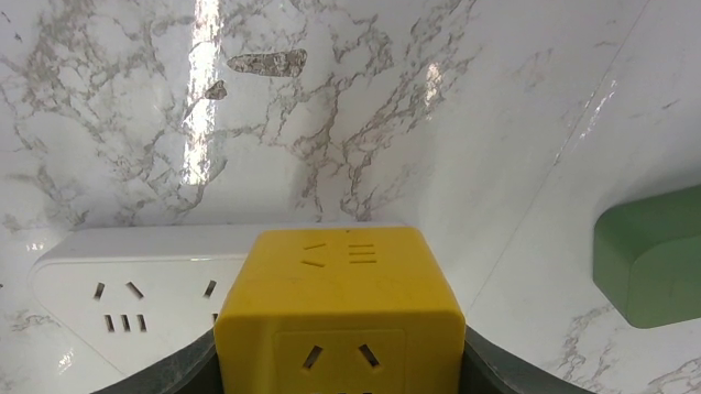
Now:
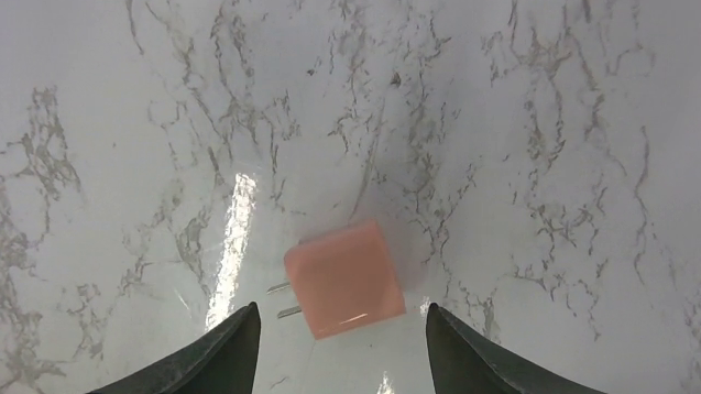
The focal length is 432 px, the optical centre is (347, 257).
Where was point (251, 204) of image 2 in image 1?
out of view
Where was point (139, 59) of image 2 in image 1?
out of view
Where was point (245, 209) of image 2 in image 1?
out of view
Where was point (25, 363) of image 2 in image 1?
out of view
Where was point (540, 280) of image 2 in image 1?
out of view
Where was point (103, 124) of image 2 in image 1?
out of view
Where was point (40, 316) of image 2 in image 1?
out of view
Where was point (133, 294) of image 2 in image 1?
out of view
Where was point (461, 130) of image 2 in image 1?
out of view
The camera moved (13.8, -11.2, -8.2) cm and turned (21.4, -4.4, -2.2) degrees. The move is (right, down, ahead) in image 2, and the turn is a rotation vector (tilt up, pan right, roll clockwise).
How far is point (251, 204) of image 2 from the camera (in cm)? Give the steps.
Same point in image 1: out of view, so can't triangulate
Depth ≈ 20.2 cm
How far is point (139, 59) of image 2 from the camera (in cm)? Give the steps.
Same point in image 1: out of view, so can't triangulate
Depth ≈ 19.1 cm
